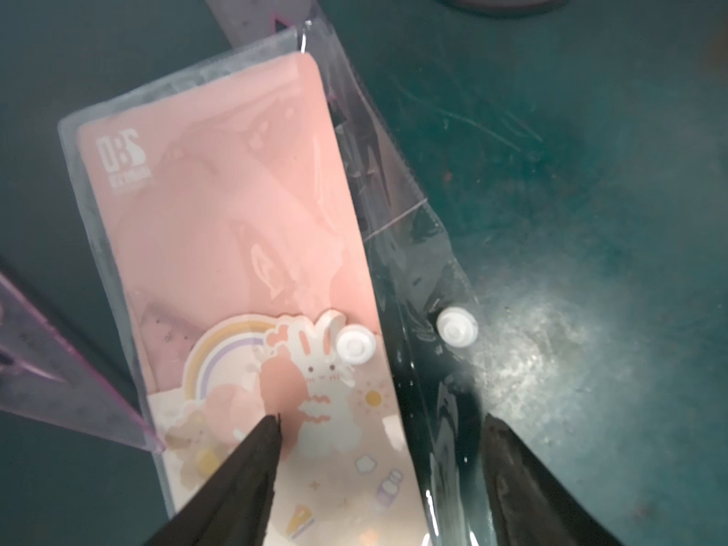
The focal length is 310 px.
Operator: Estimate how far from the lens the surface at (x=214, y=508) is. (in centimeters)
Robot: 6 centimeters
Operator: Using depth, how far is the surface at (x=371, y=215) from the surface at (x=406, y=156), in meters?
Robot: 0.02 meters
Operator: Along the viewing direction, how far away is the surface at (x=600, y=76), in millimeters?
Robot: 88 millimeters
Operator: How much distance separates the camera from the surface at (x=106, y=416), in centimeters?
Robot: 10 centimeters
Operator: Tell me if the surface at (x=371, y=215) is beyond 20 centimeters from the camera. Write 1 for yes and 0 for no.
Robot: 0
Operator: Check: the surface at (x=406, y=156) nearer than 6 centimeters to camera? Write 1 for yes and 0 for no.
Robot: 0
